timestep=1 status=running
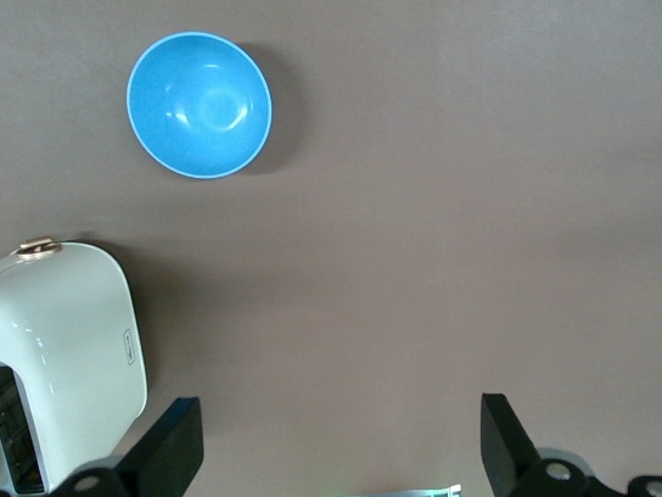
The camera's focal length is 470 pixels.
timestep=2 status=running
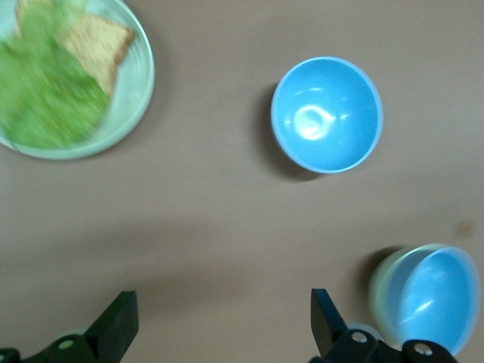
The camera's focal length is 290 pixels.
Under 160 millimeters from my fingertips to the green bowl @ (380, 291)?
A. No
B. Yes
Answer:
A
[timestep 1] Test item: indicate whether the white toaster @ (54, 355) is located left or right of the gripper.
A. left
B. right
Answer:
A
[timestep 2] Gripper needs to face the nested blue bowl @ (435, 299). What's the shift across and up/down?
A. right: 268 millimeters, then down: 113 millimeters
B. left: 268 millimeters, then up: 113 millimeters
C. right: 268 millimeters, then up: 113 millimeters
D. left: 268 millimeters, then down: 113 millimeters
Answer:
A
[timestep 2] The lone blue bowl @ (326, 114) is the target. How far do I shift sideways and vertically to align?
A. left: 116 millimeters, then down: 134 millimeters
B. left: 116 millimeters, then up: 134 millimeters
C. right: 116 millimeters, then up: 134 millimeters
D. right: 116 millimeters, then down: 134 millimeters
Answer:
C
